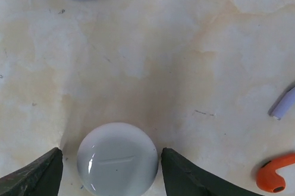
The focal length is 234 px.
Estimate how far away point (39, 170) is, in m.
0.11
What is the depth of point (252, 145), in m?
0.15
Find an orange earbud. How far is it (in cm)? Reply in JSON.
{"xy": [273, 173], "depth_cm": 14.6}
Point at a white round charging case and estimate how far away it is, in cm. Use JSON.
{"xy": [117, 161], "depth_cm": 13.5}
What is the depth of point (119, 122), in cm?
14.8
